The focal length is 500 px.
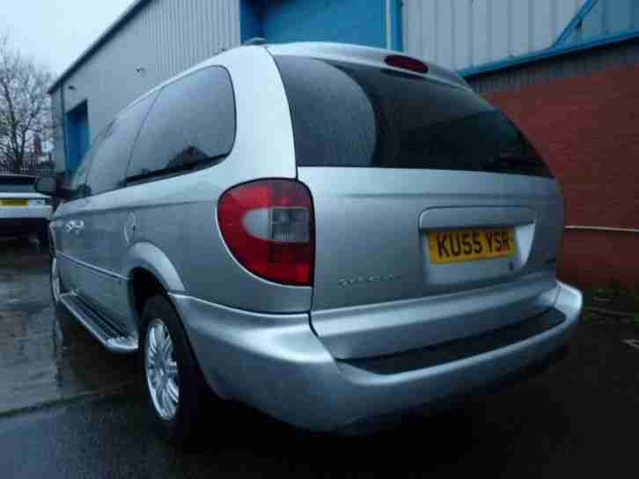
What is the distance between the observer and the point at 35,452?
7.44 feet

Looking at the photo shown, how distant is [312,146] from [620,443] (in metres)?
1.97

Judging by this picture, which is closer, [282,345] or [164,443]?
[282,345]

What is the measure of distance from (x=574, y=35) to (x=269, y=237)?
4780 mm

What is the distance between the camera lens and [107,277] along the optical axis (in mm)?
2840

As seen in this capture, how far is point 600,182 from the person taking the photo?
4.89 meters

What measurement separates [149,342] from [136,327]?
0.27m

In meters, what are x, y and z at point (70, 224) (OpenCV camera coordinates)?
(-1.83, -0.11, 3.68)

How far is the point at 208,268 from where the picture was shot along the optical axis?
1.74m

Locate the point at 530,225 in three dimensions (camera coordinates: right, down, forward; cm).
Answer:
(88, -6, 209)

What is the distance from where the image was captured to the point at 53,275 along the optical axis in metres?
4.93

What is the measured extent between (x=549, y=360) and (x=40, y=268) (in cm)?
816

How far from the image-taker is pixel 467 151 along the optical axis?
1.98 meters

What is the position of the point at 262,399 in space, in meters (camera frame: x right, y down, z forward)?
(-0.18, 0.51, 1.60)

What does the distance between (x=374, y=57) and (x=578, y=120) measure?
3702 millimetres

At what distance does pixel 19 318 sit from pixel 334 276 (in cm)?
434

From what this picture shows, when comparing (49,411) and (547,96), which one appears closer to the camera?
(49,411)

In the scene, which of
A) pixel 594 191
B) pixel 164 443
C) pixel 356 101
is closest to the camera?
pixel 356 101

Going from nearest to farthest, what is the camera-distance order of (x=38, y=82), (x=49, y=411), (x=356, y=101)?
(x=356, y=101)
(x=49, y=411)
(x=38, y=82)

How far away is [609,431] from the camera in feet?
7.84

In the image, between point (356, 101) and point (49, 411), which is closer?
point (356, 101)

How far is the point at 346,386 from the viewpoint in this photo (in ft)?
4.91

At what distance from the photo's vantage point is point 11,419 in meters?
2.59
